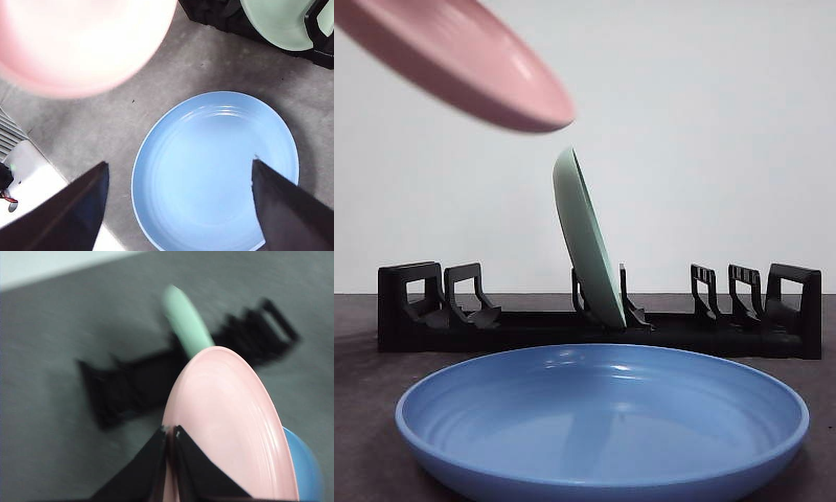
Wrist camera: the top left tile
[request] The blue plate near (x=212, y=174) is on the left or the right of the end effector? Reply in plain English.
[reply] Compared with the jaws, the blue plate near (x=212, y=174) is off to the right.
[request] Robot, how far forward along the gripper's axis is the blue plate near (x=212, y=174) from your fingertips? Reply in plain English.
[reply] The blue plate near (x=212, y=174) lies ahead of the gripper tips, along the gripper axis, by 21.7 centimetres.
